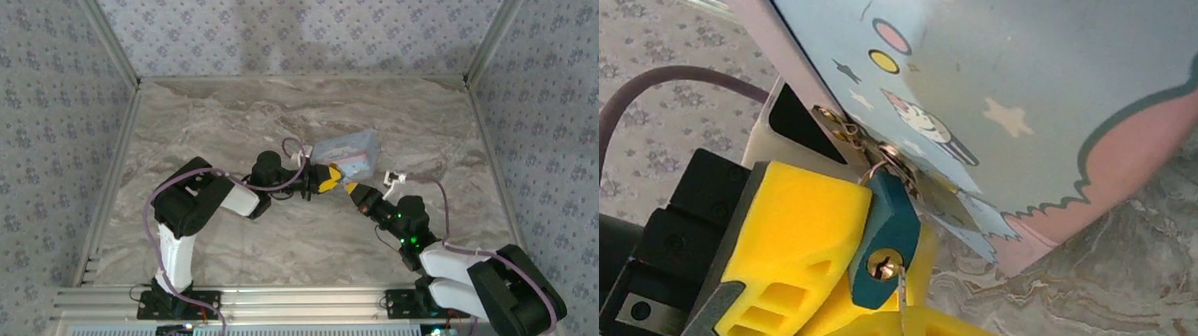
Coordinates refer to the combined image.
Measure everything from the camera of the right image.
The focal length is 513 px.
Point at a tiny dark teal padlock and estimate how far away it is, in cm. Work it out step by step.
Position in the image: (884, 232)
Endpoints: (863, 237), (915, 248)
Span in the image = √((915 - 863)² + (248 - 237)²) = 53 px
Real span ≈ 1.3 cm
Depth = focal length · real span / span in the image = 513 · 1.3 / 53 = 12.6 cm
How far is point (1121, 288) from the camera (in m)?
0.203
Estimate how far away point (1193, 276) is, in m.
0.177
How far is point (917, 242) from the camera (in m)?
0.121
